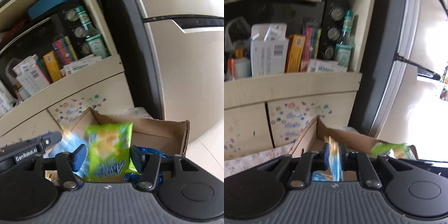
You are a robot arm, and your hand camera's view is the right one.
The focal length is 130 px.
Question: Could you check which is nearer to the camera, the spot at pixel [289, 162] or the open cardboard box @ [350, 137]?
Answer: spot at pixel [289, 162]

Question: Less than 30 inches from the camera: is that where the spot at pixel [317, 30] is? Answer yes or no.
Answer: yes

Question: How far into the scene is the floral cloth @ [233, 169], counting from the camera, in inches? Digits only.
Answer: 9.1

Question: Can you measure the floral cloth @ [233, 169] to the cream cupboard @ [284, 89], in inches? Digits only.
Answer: 10.1

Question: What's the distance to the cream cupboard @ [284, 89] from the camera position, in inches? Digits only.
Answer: 10.7

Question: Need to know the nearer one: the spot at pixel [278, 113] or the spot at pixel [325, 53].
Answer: spot at pixel [278, 113]

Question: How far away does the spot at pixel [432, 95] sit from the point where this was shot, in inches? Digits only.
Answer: 23.4

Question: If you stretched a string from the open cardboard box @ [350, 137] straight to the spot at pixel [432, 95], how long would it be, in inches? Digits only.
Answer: 24.0

